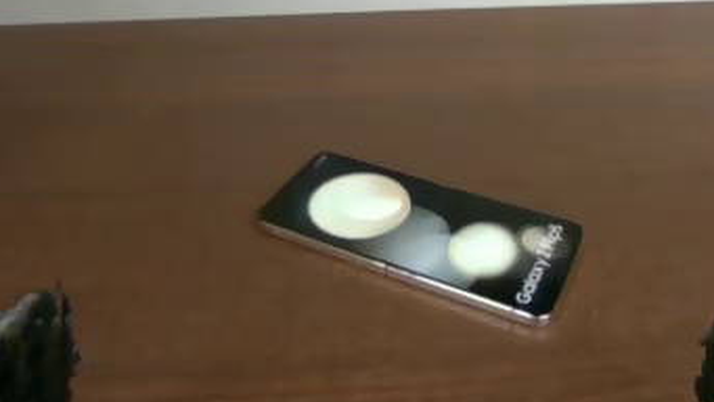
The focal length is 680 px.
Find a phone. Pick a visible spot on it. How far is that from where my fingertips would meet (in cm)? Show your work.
Where the fingertips would meet: pixel (394, 342), depth ≈ 9.5 cm
Phone: pixel (457, 243), depth ≈ 34.9 cm
Forward = object depth - fingertip depth = 34.9 - 9.5 = 25.4 cm
Right of the fingertips ≈ 3.0 cm
Down from the fingertips ≈ 3.9 cm
Straight-line distance = sqrt(forward^2 + right^2 + down^2) = sqrt(25.4^2 + 3.0^2 + 3.9^2) = 25.9 cm
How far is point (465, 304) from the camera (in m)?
0.322
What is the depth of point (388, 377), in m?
0.289
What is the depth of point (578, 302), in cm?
32.1
